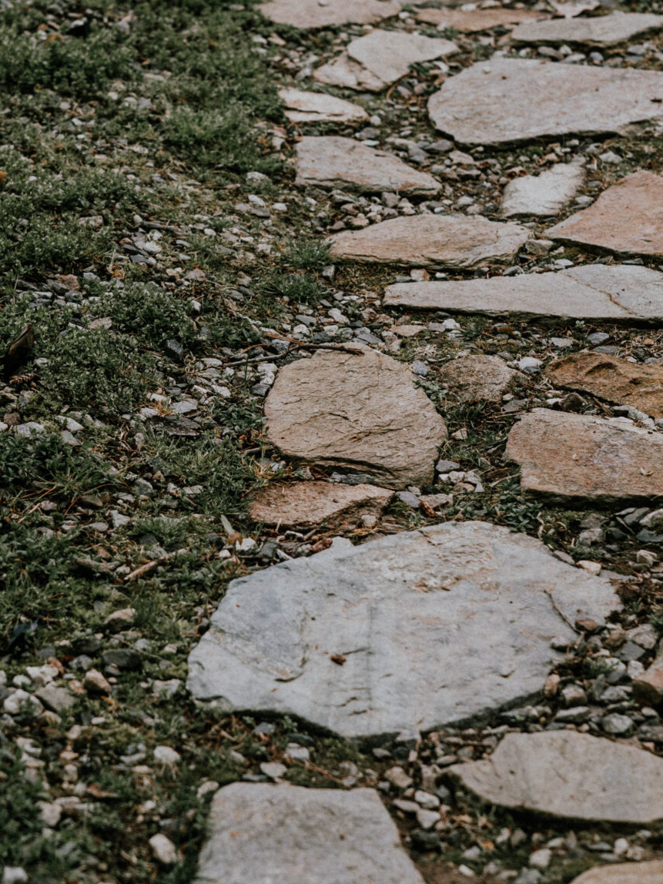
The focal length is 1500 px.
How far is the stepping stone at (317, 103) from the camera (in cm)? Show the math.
Opposite edges: (281, 104), (367, 114)
Real size ≈ 23.7 cm
Size in pixels = √((367 − 281)² + (114 − 104)²) = 87 px
Distance = focal length × real size ÷ size in pixels = 1500 × 23.7 ÷ 87 = 408.6 cm
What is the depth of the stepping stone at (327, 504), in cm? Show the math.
Opposite edges: (248, 506), (389, 499)
Real size ≈ 26.4 cm
Size in pixels = √((389 − 248)² + (506 − 499)²) = 141 px
Distance = focal length × real size ÷ size in pixels = 1500 × 26.4 ÷ 141 = 280.9 cm
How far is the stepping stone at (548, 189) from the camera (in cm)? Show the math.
Opposite edges: (500, 206), (586, 177)
Real size ≈ 22.9 cm
Size in pixels = √((586 − 500)² + (206 − 177)²) = 91 px
Distance = focal length × real size ÷ size in pixels = 1500 × 22.9 ÷ 91 = 377.5 cm
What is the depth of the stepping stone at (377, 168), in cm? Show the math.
Opposite edges: (295, 168), (440, 183)
Real size ≈ 37.6 cm
Size in pixels = √((440 − 295)² + (183 − 168)²) = 146 px
Distance = focal length × real size ÷ size in pixels = 1500 × 37.6 ÷ 146 = 386.3 cm
